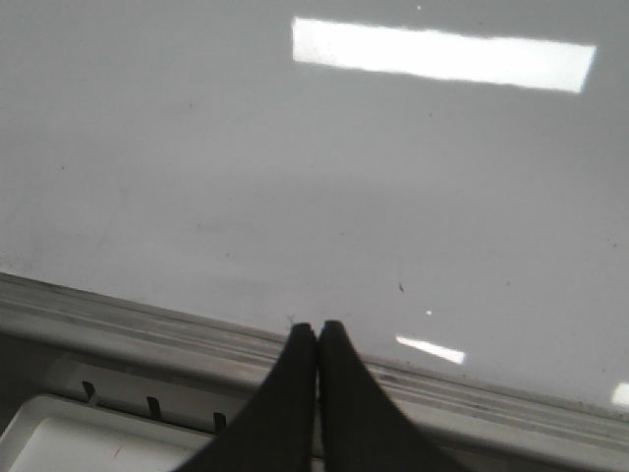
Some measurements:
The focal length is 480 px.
Query: is the surface at (445,257) further away than 40 centimeters from cam
Write 1 for yes and 0 for no.
Result: 0
Query: is the surface at (492,334) further away than 7 centimeters from cam
Write 1 for yes and 0 for no.
Result: 1
Query: is the surface at (54,247) further away than 33 centimeters from cam
Write 1 for yes and 0 for no.
Result: 0
Query: is the surface at (409,277) further away than 38 centimeters from cam
Write 1 for yes and 0 for no.
Result: 0
